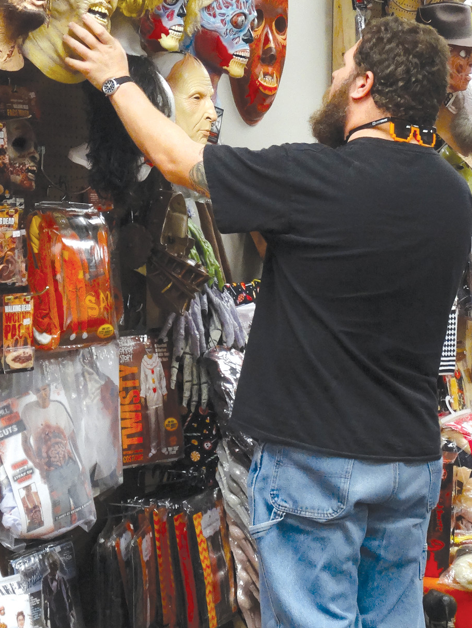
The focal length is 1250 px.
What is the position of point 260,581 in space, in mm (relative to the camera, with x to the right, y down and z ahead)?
(46, 489, 2282)

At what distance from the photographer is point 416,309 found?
2251 mm

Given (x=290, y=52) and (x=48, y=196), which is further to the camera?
(x=290, y=52)

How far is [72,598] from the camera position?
9.44ft

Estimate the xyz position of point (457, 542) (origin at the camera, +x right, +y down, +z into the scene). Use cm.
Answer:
(74, 77, 415)

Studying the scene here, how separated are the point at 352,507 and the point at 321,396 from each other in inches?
7.9

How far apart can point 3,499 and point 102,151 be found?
82 centimetres

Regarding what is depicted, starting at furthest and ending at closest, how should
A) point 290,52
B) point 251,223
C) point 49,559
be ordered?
point 290,52, point 49,559, point 251,223

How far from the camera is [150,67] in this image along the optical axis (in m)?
2.84

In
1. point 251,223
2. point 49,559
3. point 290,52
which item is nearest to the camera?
point 251,223

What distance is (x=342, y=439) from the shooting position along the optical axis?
86.3 inches

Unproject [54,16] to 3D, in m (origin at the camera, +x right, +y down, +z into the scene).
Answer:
(-0.36, -0.59, 2.50)

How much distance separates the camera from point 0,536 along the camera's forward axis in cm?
268

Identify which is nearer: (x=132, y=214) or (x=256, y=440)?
(x=256, y=440)

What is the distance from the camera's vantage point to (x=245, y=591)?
3.14 meters

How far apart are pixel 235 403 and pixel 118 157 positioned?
2.89 ft

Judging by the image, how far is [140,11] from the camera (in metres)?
2.70

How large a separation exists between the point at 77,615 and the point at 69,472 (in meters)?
0.36

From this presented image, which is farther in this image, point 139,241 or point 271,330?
point 139,241

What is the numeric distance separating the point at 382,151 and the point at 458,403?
264 centimetres

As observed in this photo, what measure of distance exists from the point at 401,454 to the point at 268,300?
1.21 feet

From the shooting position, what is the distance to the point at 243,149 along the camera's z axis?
2.18 m

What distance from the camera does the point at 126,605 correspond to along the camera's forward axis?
9.68 ft
